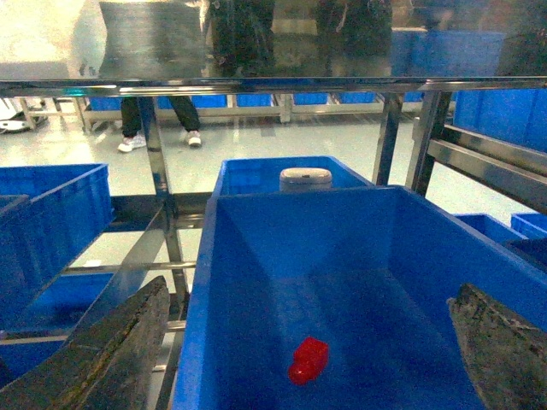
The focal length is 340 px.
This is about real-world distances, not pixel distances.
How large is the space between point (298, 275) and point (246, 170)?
1.521 ft

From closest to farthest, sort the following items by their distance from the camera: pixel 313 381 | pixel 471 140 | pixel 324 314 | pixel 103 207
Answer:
pixel 313 381, pixel 324 314, pixel 471 140, pixel 103 207

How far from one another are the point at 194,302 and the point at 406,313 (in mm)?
375

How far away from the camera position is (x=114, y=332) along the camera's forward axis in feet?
0.240

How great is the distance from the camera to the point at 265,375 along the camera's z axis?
1.460 ft

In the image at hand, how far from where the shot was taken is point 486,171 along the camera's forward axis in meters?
0.747

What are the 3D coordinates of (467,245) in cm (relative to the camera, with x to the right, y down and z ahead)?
(24.0, 4.3, 44.2)

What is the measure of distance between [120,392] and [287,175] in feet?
2.628

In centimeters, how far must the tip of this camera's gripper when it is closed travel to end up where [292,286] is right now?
53.7

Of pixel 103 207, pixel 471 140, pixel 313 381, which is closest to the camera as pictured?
pixel 313 381

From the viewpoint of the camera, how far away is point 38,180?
98.9cm

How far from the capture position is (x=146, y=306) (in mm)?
83

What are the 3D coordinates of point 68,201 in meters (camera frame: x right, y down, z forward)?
(-0.476, -0.025, 0.761)

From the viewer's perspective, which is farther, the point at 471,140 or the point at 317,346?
the point at 471,140

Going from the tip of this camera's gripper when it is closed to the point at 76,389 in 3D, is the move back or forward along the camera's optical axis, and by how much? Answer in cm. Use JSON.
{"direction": "back", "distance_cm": 4.0}

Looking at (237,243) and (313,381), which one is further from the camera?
(237,243)

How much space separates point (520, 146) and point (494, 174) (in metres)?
0.072

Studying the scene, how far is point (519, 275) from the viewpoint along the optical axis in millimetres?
367

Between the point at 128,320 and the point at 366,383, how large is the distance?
425mm

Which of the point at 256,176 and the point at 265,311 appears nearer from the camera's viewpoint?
the point at 265,311

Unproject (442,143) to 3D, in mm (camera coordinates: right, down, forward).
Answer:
(419, -182, 894)

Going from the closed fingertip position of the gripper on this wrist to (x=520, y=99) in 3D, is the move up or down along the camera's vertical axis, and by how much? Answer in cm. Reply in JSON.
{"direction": "up", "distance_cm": 28.4}

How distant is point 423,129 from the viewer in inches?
36.49

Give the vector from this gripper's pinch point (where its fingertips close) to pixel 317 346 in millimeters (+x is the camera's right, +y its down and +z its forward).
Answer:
(37, 150, 341)

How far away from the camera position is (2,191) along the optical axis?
0.987 metres

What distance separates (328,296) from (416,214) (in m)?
0.203

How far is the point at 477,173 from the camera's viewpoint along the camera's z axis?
776 mm
